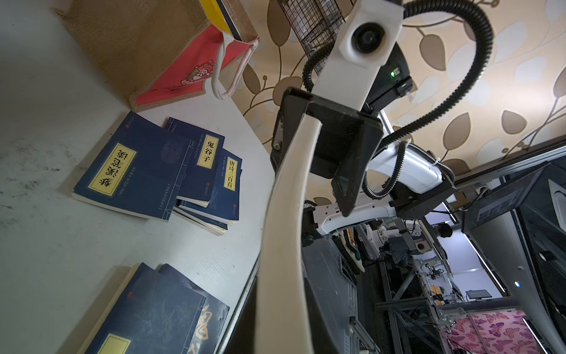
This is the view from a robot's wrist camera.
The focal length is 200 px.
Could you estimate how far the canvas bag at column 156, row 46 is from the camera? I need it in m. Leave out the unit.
0.342

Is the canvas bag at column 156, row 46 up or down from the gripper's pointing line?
up

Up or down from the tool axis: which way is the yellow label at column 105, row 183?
down

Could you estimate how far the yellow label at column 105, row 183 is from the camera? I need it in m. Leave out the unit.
0.301

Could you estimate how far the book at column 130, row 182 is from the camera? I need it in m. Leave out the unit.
0.326

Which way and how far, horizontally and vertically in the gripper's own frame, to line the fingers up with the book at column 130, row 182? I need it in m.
left: 0.251, down: 0.068

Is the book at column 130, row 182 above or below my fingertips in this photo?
above

